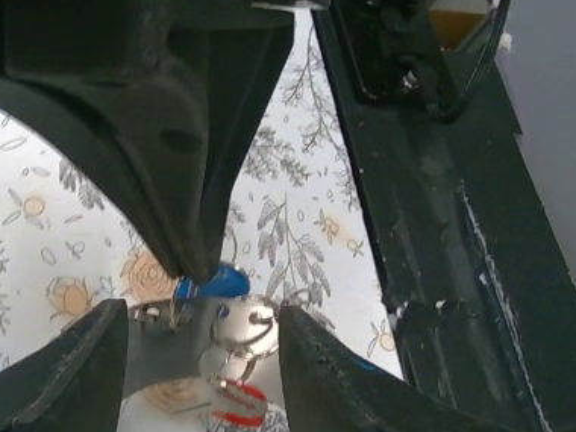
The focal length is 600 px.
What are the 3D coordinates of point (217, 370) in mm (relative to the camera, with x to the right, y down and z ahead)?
(-23, 50, 188)

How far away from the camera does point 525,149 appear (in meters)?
0.399

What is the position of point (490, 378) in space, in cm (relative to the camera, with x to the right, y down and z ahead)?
(10.0, 8.1, 30.6)

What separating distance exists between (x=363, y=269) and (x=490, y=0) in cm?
26.0

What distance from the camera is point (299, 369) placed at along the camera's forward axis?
0.351ft

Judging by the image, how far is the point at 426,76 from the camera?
38.5cm

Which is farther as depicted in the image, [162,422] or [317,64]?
[317,64]

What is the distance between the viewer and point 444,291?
0.322 metres

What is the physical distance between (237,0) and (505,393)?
263 millimetres

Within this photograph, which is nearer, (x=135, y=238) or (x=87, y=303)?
(x=87, y=303)

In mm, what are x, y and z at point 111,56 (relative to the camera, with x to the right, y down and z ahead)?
(-22, -20, 72)

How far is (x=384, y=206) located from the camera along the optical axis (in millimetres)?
335

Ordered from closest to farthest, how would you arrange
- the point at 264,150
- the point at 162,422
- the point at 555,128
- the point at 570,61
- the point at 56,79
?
1. the point at 56,79
2. the point at 162,422
3. the point at 264,150
4. the point at 555,128
5. the point at 570,61

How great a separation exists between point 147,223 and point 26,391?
70 millimetres

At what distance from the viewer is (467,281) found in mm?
331

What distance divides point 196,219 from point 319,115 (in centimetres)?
21.2

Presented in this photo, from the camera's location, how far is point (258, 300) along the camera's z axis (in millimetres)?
194

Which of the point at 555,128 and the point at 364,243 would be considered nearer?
the point at 364,243

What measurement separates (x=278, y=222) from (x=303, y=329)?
0.184m

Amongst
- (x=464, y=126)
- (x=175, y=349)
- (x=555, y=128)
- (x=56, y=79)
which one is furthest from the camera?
(x=555, y=128)

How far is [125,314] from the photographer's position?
134 mm

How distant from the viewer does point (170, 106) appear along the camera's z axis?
100 mm
